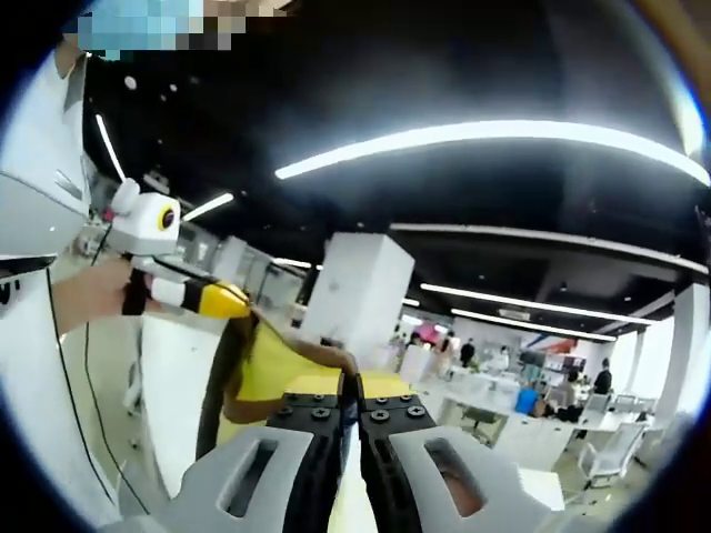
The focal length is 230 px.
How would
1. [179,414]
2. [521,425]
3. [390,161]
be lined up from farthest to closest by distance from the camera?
[390,161], [521,425], [179,414]

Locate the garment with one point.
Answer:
[273, 368]

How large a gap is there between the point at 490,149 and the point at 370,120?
3.962 feet

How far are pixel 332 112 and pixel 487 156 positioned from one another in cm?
160.9

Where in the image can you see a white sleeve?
[33, 200]

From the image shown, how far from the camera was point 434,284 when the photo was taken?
5.317 meters

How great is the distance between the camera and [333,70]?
1.540 meters

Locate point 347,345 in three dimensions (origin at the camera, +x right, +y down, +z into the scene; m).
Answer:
(-0.059, 1.058, 3.033)

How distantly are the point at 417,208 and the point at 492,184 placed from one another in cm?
115.5

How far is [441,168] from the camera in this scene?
2.264 meters

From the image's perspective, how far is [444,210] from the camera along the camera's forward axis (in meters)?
2.907

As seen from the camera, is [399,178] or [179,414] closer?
[179,414]

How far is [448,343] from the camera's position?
4.425 m

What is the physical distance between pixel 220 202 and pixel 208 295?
5.387 meters

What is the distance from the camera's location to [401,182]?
8.931 ft

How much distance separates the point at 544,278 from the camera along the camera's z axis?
9.707 feet

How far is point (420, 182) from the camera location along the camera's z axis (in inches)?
102.56

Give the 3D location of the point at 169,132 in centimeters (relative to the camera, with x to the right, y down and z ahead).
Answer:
(-341.4, -251.9, 286.9)

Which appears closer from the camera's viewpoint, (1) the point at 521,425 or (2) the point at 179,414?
(2) the point at 179,414
